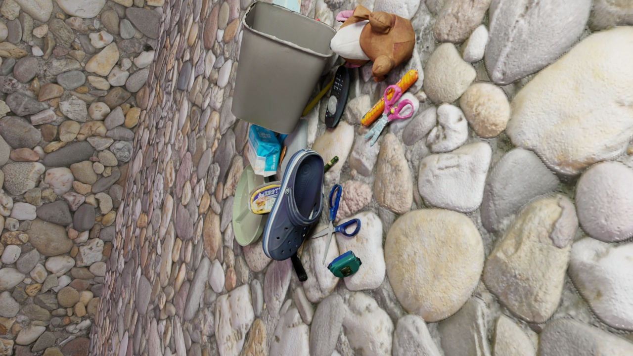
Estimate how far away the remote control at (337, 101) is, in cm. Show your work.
Edges: (344, 65), (330, 129)
Actual size across the line of sight ≈ 14.0 cm
Size in the image = √((344 − 330)² + (129 − 65)²) = 66 px
Focal length ≈ 450 px
Depth = focal length × actual size / size in the image = 450 × 14.0 / 66 = 95.5 cm
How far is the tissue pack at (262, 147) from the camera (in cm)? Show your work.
Edges: (264, 127), (264, 177)
Actual size across the line of sight ≈ 12.4 cm
Size in the image = 177 − 127 = 50 px
Depth = focal length × actual size / size in the image = 450 × 12.4 / 50 = 111.6 cm
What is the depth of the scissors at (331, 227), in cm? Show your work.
Edges: (338, 184), (322, 263)
Actual size across the line of sight ≈ 16.6 cm
Size in the image = √((338 − 322)² + (263 − 184)²) = 81 px
Depth = focal length × actual size / size in the image = 450 × 16.6 / 81 = 92.2 cm
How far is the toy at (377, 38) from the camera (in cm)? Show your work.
Edges: (335, 34), (412, 55)
Actual size across the line of sight ≈ 15.1 cm
Size in the image = √((412 − 335)² + (55 − 34)²) = 80 px
Depth = focal length × actual size / size in the image = 450 × 15.1 / 80 = 84.9 cm
